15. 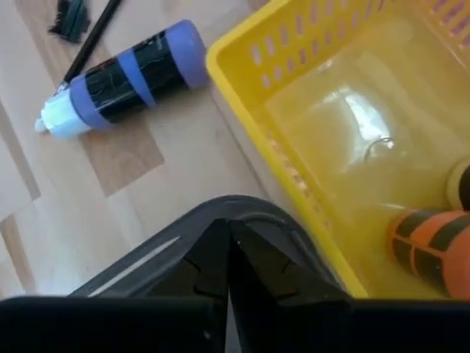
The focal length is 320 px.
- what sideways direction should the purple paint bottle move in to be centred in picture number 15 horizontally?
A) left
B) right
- B
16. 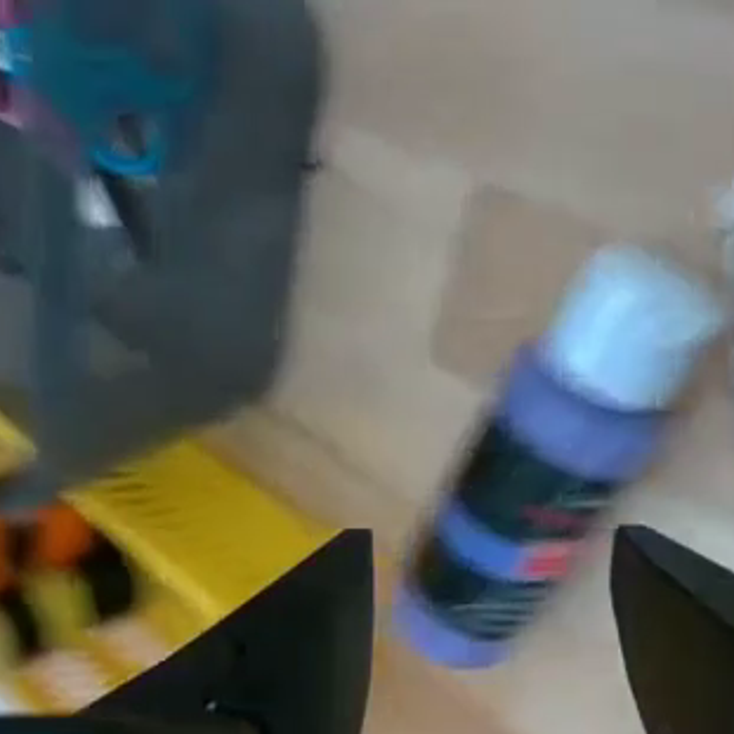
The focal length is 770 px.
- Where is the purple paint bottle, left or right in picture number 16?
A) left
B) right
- B
